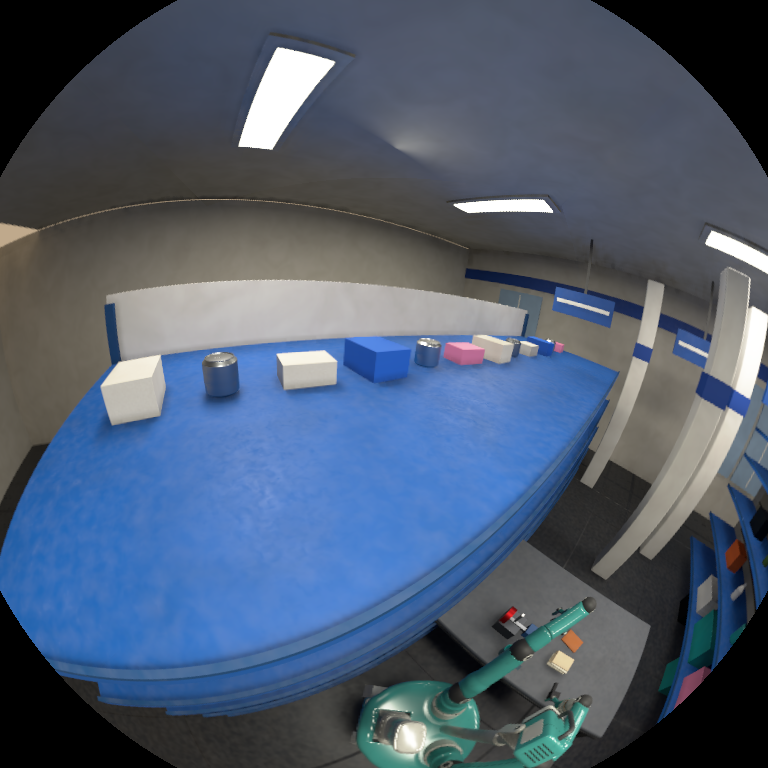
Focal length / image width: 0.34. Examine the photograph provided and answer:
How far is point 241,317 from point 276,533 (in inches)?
54.11

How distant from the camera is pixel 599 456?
9.553 feet

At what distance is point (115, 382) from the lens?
51.3 cm

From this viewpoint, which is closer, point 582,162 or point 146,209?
point 582,162

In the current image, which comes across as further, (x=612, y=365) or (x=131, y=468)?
(x=612, y=365)

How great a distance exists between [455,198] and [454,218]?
98.3cm

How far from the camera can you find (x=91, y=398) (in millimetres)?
607

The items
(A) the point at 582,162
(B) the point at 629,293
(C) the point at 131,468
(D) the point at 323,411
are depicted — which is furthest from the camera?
(B) the point at 629,293

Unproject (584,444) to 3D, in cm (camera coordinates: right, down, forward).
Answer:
(147.3, 44.5, 150.5)

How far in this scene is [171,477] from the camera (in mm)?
444

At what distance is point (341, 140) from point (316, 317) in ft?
5.136

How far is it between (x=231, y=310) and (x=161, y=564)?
4.653ft

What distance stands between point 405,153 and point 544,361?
2.245 meters

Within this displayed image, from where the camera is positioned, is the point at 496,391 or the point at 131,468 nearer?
the point at 131,468

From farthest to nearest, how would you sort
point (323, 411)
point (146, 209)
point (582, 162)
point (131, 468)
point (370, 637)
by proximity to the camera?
1. point (146, 209)
2. point (582, 162)
3. point (323, 411)
4. point (370, 637)
5. point (131, 468)

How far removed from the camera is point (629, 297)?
3092 millimetres

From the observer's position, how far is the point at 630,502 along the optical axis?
8.475 feet

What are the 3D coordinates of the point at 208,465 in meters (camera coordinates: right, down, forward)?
(-0.424, 0.197, 0.516)

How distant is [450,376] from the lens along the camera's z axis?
1.333 metres

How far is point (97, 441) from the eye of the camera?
438 mm

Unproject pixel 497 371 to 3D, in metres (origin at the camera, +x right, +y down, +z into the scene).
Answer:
(0.711, -0.078, 1.542)

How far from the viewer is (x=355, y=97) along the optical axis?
901 millimetres

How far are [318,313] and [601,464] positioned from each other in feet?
13.965
